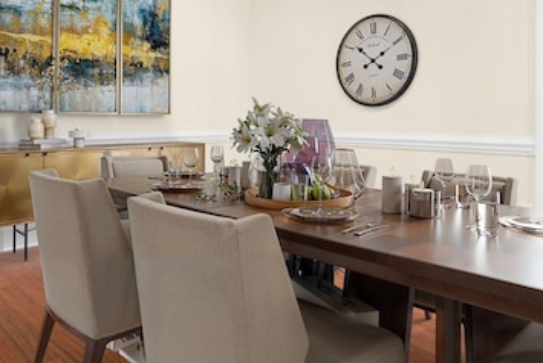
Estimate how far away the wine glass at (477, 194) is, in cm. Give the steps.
Edge pixels: (479, 164), (479, 233)
True size ≈ 26.0 cm
Size in the image = 233 − 164 = 69 px
Focal length ≈ 460 px
Depth = focal length × true size ÷ size in the image = 460 × 26.0 ÷ 69 = 173.3 cm
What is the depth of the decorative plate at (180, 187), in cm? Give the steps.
Edge pixels: (152, 186), (202, 187)
True size ≈ 25.2 cm
Size in the image = √((202 − 152)² + (187 − 186)²) = 50 px
Depth = focal length × true size ÷ size in the image = 460 × 25.2 ÷ 50 = 231.8 cm
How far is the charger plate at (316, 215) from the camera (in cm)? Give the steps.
Edge pixels: (284, 214), (358, 215)
True size ≈ 26.6 cm
Size in the image = √((358 − 284)² + (215 − 214)²) = 74 px
Depth = focal length × true size ÷ size in the image = 460 × 26.6 ÷ 74 = 165.4 cm
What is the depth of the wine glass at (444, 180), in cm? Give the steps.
Edge pixels: (440, 157), (448, 198)
True size ≈ 19.0 cm
Size in the image = √((448 − 440)² + (198 − 157)²) = 42 px
Depth = focal length × true size ÷ size in the image = 460 × 19.0 ÷ 42 = 208.1 cm
